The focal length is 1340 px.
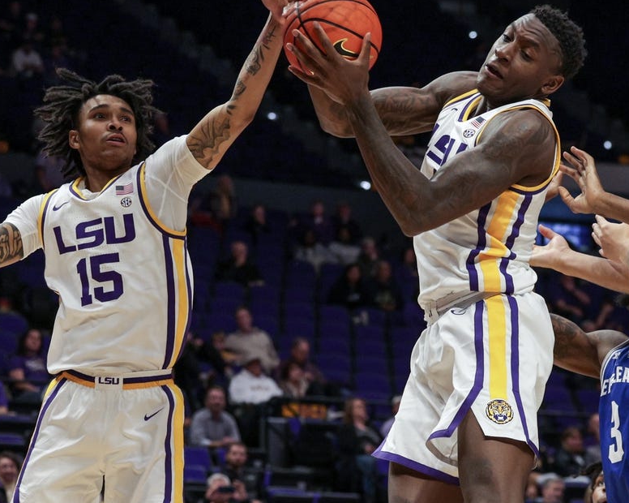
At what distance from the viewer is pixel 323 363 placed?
1566cm

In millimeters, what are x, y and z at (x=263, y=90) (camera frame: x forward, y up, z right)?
(5008, 604, -190)

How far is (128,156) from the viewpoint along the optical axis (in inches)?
213

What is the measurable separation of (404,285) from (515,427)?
45.1 ft

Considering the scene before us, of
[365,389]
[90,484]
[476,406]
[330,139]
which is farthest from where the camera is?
[330,139]

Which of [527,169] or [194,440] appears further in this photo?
[194,440]

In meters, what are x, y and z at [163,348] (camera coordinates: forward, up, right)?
(5.11, -0.37, -0.58)

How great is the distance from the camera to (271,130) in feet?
69.7

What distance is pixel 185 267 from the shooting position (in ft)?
17.1

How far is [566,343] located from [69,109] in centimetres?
223

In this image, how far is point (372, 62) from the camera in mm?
4432

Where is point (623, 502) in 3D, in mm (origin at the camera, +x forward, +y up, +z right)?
(4542, -844, 1040)

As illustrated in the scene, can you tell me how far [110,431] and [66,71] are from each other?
5.23ft

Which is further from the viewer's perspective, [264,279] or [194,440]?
[264,279]

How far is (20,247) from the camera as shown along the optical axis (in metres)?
5.35

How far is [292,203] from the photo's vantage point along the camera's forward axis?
20.1 metres

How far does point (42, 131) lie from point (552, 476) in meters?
7.98

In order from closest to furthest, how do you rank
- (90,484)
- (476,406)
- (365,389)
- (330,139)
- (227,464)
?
(476,406), (90,484), (227,464), (365,389), (330,139)

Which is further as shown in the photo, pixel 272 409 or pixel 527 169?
pixel 272 409

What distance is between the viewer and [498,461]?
4.20 metres

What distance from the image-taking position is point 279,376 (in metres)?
14.8

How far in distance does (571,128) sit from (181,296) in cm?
1898

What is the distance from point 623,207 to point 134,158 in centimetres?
212
